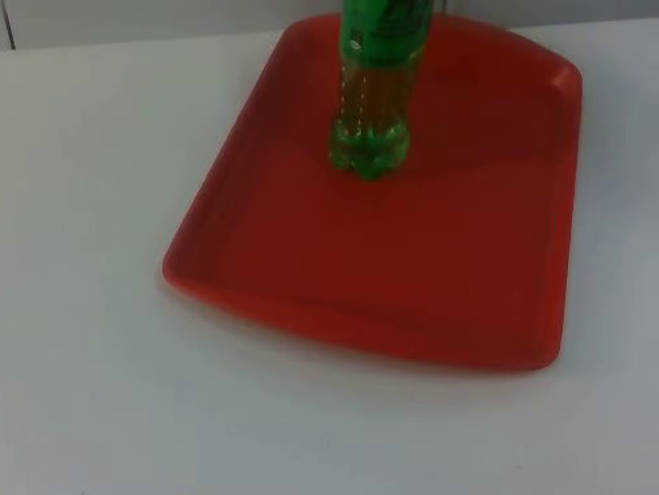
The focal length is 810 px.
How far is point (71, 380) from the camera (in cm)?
49.1
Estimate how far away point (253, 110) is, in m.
0.64
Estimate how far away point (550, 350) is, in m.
0.49
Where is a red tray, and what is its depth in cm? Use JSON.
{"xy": [435, 260], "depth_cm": 55.2}
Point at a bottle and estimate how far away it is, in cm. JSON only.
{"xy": [385, 32], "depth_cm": 51.1}
